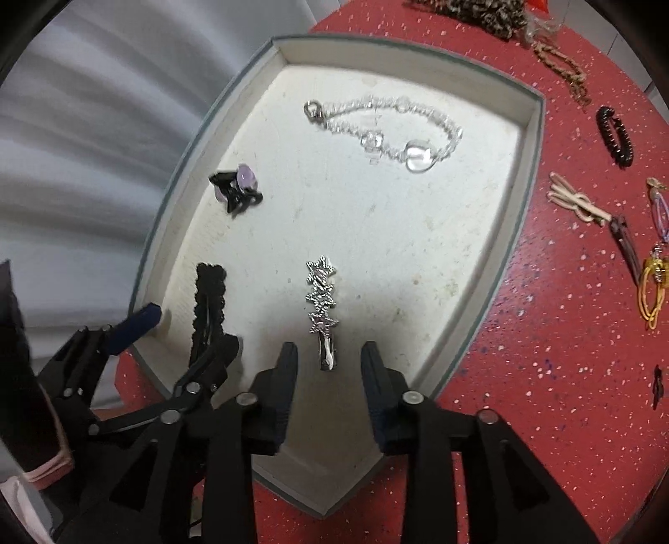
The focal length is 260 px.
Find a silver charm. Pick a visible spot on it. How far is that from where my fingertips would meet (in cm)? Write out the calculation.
Where the fingertips would meet: at (329, 356), depth ≈ 12.9 cm
Silver charm: at (321, 269), depth ≈ 14.6 cm
Ahead = object depth - fingertip depth = 14.6 - 12.9 = 1.7 cm
Right of the fingertips ≈ -0.4 cm
Down from the fingertips ≈ -4.6 cm
Total distance = sqrt(ahead^2 + right^2 + down^2) = sqrt(1.7^2 + (-0.4)^2 + (-4.6)^2) = 4.9 cm
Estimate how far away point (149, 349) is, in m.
0.182
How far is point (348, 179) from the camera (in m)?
0.143
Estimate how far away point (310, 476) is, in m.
0.143
